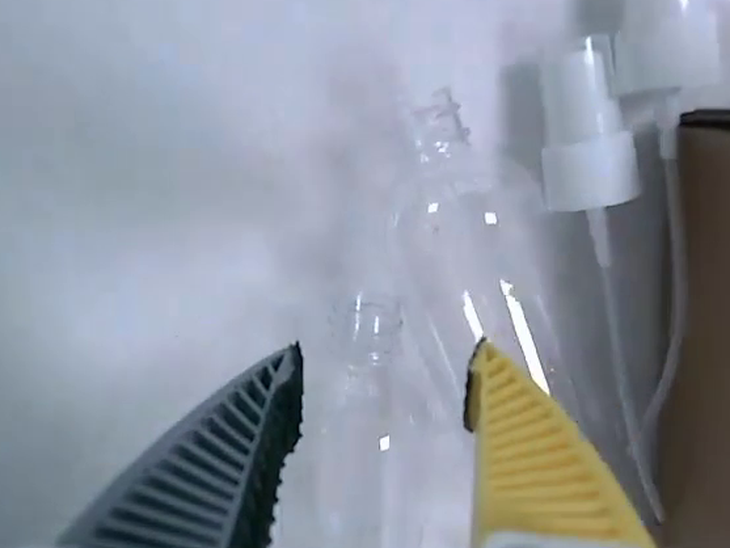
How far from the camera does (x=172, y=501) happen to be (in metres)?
0.087

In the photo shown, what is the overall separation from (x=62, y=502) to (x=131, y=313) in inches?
3.12

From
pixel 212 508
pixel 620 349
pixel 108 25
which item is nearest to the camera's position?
pixel 212 508

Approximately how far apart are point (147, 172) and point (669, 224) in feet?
0.489

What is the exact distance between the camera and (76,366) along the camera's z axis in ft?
0.611

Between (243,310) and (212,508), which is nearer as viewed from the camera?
(212,508)

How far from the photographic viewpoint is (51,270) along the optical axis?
175mm

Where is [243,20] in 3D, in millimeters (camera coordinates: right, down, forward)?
(-32, -66, 154)

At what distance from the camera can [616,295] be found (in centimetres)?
18.1

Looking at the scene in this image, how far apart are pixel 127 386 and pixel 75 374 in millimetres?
17

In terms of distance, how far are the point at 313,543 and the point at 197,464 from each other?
13.5 cm

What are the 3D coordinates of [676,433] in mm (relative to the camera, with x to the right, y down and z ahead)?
(92, 47, 183)

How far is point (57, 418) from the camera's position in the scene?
193 millimetres

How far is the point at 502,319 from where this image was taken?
0.184 metres

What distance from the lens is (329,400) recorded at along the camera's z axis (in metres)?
0.193

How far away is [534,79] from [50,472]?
198 mm

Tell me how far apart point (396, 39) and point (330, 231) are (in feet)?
0.180

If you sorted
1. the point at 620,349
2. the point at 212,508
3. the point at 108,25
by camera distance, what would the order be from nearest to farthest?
the point at 212,508, the point at 108,25, the point at 620,349

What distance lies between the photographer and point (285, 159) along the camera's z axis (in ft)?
0.545

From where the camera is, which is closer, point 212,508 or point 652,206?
point 212,508

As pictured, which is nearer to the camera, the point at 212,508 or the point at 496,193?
the point at 212,508

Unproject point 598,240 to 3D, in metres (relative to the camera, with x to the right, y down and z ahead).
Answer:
(0.067, -0.010, 0.177)

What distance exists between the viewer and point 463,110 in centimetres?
16.4
